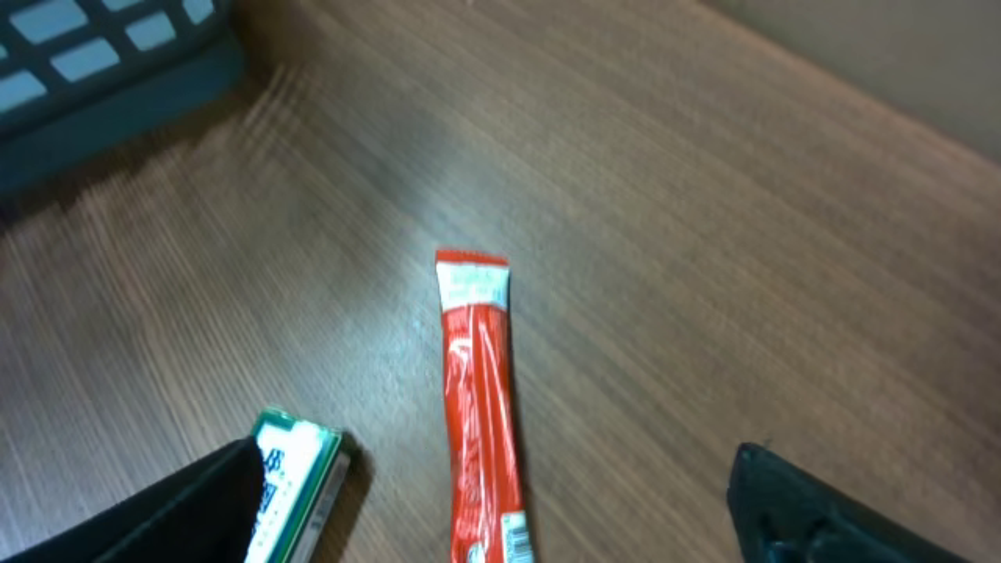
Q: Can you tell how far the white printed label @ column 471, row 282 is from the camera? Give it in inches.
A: 8.8
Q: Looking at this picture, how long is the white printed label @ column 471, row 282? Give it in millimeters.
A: 30
